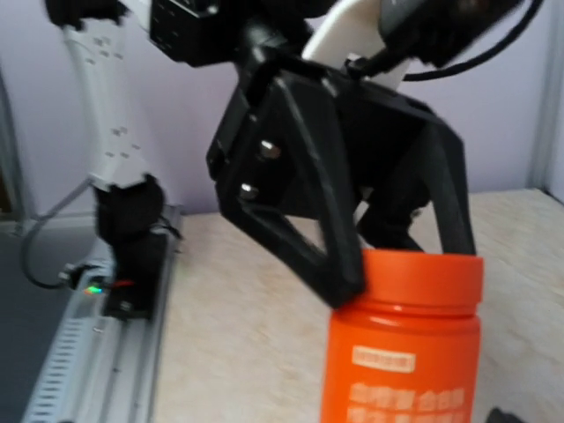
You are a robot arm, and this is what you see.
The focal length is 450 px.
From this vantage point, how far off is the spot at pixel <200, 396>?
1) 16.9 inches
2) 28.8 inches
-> 1
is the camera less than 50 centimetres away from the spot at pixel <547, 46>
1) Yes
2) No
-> 2
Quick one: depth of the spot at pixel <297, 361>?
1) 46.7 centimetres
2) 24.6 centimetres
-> 1
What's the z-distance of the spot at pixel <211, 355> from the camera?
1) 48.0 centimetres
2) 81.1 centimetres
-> 1
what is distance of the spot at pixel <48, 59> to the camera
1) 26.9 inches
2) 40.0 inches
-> 1
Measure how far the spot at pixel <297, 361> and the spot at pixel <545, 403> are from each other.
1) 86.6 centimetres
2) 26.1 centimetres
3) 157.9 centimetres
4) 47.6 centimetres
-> 2
